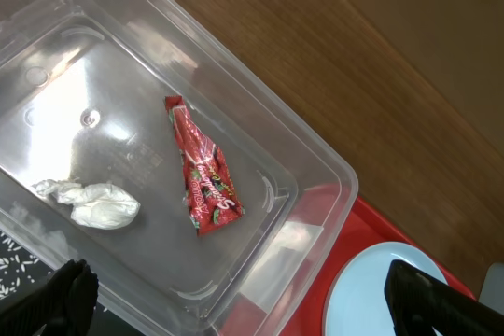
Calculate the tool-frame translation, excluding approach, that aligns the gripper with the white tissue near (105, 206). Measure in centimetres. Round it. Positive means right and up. (-11, -6)
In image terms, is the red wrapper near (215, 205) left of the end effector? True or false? True
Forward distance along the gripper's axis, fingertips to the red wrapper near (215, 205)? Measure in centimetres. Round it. 18
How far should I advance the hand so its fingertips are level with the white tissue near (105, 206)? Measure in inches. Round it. 5
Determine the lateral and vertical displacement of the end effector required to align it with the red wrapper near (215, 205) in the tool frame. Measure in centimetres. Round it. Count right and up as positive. (-3, -9)
